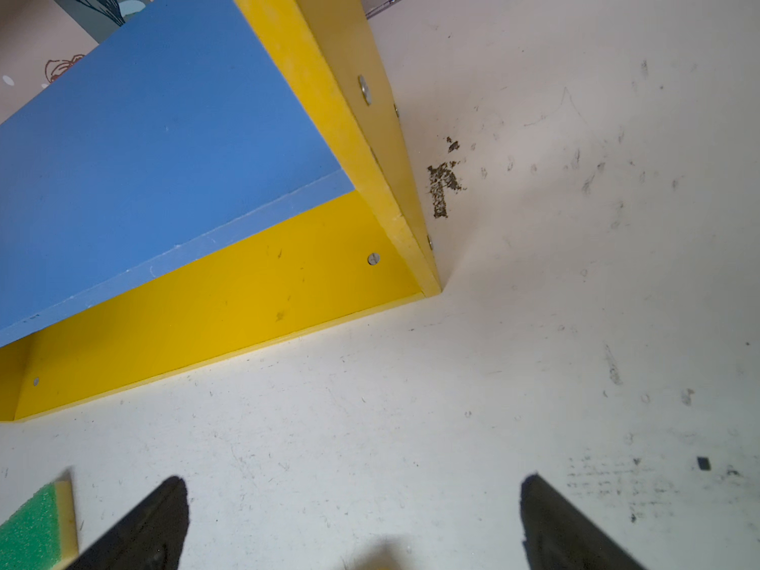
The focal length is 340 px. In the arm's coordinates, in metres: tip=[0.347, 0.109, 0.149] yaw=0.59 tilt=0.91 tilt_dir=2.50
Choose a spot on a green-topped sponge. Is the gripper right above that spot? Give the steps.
Green-topped sponge: at (28, 550)
Going straight down, the gripper lands at: (440, 462)
Offset right in the picture ≈ -0.378 m
Offset up in the picture ≈ -0.073 m
Picture right, in the arm's axes = (cos(yaw), sin(yaw)) = (cos(0.59), sin(0.59)) = (0.831, 0.556)
Picture up, in the arm's axes = (-sin(yaw), cos(yaw)) = (-0.556, 0.831)
Move = offset right * picture right + offset up * picture up = -0.378 * (0.831, 0.556) + (-0.073) * (-0.556, 0.831) = (-0.274, -0.271) m
Goal = tip + move = (0.347, 0.109) + (-0.274, -0.271) = (0.073, -0.162) m
Distance to move = sqrt((-0.274)^2 + (-0.271)^2) = 0.385 m
Lined up (within 0.02 m)? 0.385 >= 0.02, so no
